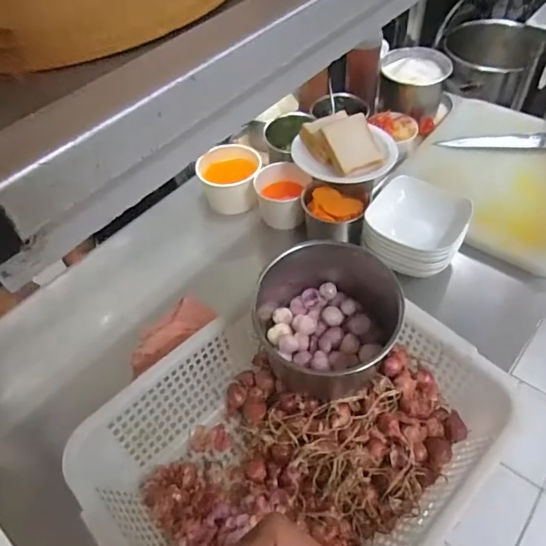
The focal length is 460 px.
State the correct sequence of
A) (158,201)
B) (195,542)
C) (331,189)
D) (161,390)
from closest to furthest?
(195,542), (161,390), (331,189), (158,201)

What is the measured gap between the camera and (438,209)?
75.2 cm

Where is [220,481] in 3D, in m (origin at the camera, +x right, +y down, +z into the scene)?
(-0.066, 0.265, 0.585)

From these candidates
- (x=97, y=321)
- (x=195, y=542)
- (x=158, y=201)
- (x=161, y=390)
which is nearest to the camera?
(x=195, y=542)

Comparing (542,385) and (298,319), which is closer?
(298,319)

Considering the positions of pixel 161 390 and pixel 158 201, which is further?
pixel 158 201

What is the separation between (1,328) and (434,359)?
26.11 inches

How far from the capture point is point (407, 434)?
0.56m

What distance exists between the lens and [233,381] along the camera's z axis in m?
0.66

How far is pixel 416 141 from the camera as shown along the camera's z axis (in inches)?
38.55

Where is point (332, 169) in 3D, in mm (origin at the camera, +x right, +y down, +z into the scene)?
(104, -182, 818)

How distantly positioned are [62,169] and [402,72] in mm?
1030

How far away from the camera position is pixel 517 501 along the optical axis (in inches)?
50.74

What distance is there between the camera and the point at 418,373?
0.60 metres

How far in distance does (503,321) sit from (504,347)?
45 millimetres

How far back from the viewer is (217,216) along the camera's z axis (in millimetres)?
913

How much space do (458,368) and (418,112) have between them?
66.0cm

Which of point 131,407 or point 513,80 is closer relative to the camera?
point 131,407

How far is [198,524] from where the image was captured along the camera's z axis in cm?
54.0

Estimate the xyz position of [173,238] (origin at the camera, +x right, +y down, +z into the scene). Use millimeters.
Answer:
(-191, -66, 892)

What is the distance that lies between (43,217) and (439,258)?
0.67 m

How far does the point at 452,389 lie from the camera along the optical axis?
1.939ft

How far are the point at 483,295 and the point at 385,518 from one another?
16.99 inches
